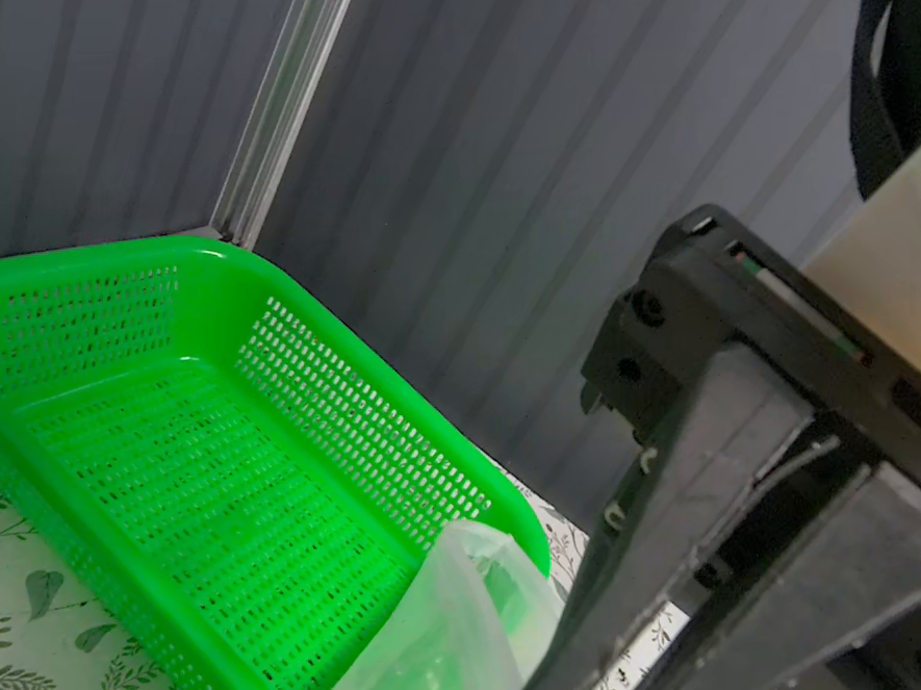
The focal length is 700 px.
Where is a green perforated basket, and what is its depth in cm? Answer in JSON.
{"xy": [201, 438], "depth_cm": 54.0}
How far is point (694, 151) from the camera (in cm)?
63.7
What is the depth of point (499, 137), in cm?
68.8
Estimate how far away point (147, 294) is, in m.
0.525
